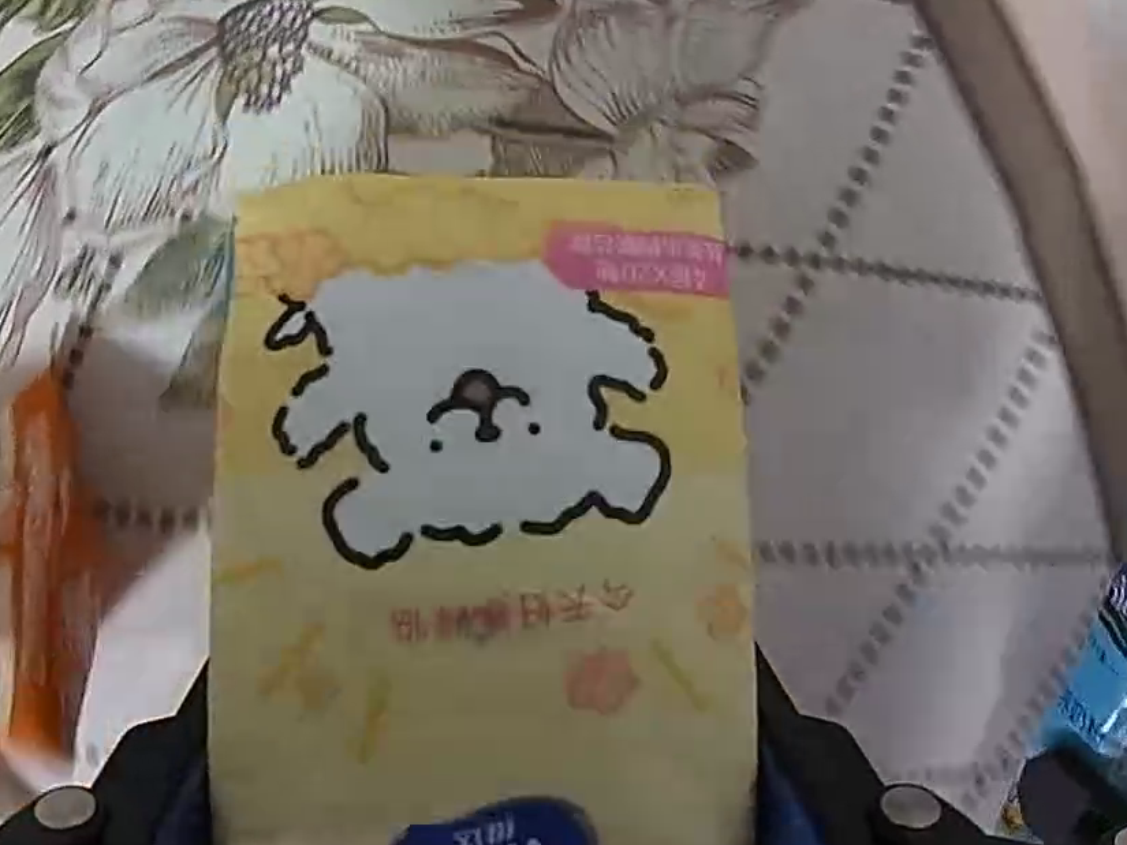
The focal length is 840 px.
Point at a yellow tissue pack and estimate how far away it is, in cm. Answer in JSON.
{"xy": [487, 628], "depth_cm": 8.1}
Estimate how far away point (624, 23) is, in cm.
13.4
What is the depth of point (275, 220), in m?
0.09
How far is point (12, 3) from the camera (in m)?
0.12
